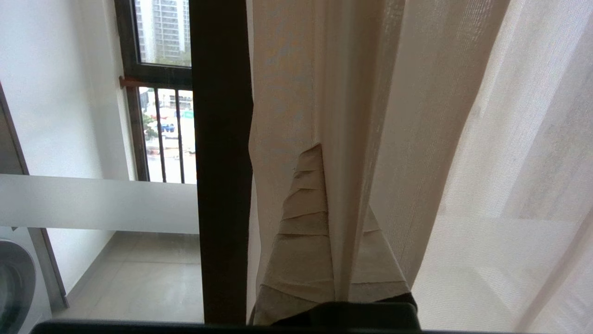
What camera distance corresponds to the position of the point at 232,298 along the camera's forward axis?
1.215ft

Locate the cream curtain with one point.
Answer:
(296, 92)

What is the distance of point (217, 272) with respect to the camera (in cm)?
34.7
